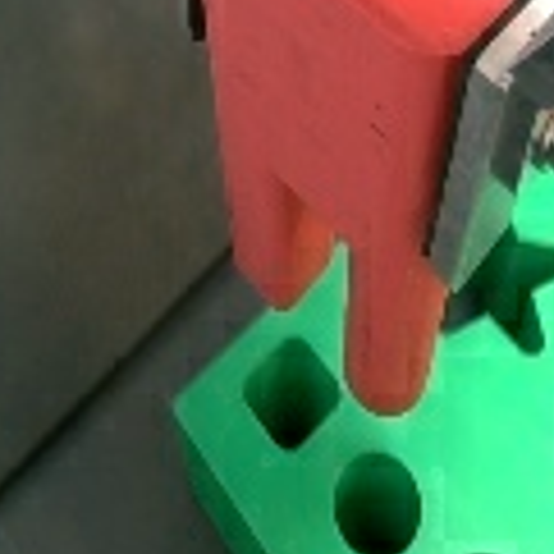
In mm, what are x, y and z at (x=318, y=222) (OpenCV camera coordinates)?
(11, -11, 187)

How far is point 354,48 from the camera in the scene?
0.118m

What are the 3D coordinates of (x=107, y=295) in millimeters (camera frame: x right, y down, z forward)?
(-69, 5, 291)

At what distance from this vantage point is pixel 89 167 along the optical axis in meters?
0.284

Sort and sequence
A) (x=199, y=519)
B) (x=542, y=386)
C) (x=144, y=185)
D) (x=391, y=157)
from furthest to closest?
(x=144, y=185) > (x=199, y=519) > (x=542, y=386) > (x=391, y=157)

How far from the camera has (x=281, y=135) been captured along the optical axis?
0.151 metres

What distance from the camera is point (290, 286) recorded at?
19.6cm

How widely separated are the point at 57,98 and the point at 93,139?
1.8 cm

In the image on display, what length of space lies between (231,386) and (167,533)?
6.0cm

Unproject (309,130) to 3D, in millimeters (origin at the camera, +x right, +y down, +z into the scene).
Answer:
(6, -22, 142)

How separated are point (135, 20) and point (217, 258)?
0.085 meters

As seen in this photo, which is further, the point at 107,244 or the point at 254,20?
the point at 107,244

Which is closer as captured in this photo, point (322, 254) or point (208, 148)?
point (322, 254)

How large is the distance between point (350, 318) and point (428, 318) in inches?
0.79

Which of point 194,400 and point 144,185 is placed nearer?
point 194,400

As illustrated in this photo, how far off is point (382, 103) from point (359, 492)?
139mm

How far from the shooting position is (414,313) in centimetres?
15.7

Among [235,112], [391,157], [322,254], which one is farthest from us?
[322,254]

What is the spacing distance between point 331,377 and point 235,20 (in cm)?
12.2

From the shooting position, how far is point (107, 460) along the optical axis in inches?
11.17

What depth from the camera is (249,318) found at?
0.311 metres

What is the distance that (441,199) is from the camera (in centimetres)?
13.1

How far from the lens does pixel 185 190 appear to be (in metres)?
0.307
